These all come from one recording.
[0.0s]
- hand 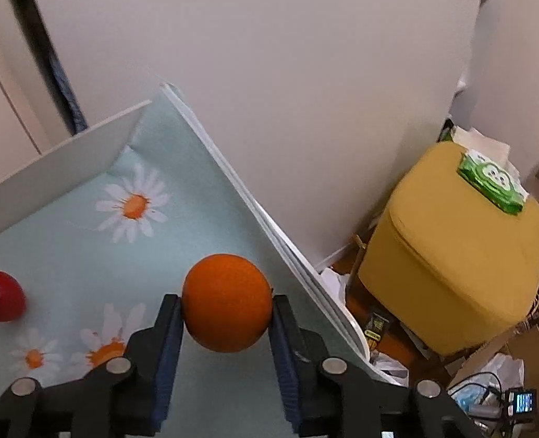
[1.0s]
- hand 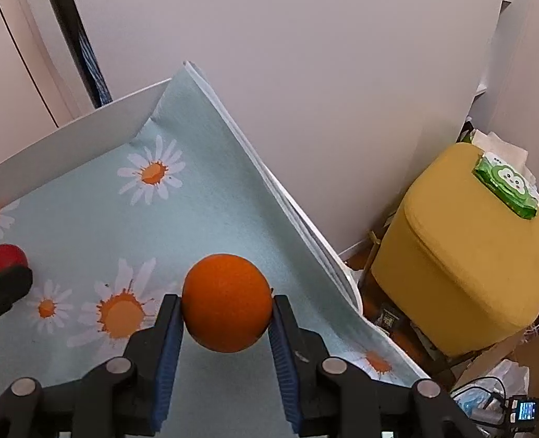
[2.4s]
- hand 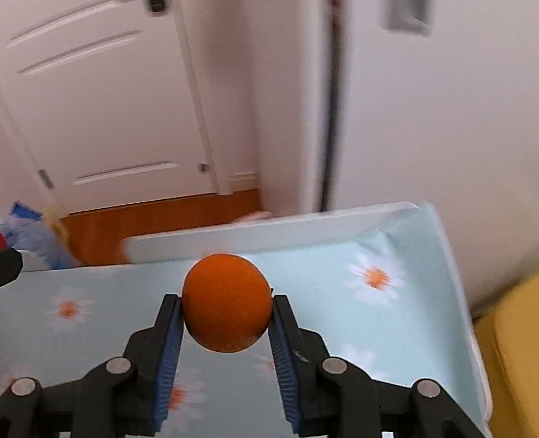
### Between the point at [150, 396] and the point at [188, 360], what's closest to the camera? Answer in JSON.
{"estimate": "point at [150, 396]"}

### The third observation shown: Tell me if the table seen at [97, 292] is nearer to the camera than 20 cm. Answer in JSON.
{"estimate": false}

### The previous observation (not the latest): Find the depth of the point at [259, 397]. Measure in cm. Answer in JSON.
{"estimate_cm": 12.5}

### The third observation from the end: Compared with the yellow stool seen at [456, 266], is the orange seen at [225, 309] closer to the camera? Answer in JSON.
{"estimate": true}

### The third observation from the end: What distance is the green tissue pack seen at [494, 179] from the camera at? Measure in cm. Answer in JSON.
{"estimate_cm": 60.5}

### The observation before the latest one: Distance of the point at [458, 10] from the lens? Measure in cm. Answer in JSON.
{"estimate_cm": 45.4}

